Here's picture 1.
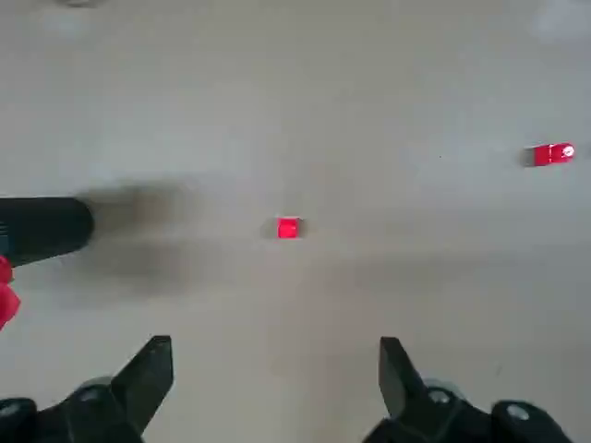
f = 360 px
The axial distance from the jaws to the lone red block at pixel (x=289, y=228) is 43.2 cm.
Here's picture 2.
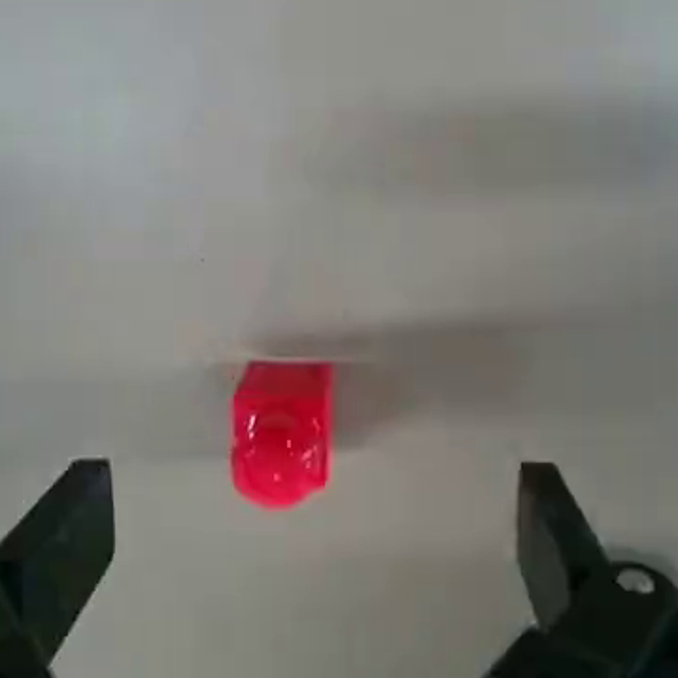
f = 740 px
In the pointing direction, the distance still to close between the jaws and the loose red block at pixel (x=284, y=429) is 6.8 cm.
